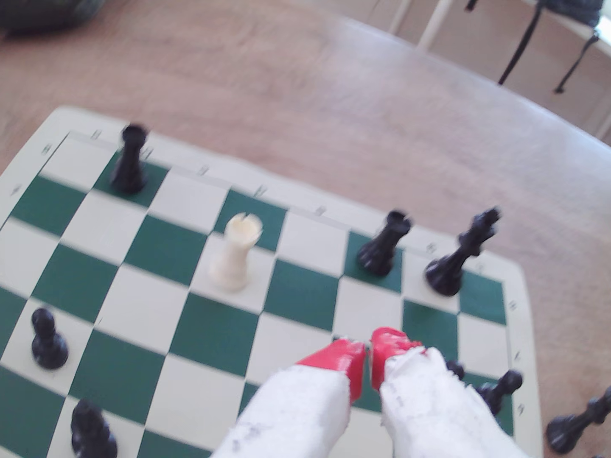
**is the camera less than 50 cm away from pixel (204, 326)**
yes

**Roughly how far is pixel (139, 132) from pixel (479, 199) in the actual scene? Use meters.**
About 0.26 m, straight-line.

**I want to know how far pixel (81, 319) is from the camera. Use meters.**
About 0.22 m from the camera.

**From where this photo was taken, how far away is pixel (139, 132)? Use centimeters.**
It's about 26 cm away.

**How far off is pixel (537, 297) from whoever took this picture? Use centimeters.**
Roughly 33 cm.

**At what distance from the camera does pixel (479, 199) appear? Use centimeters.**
Depth: 39 cm.

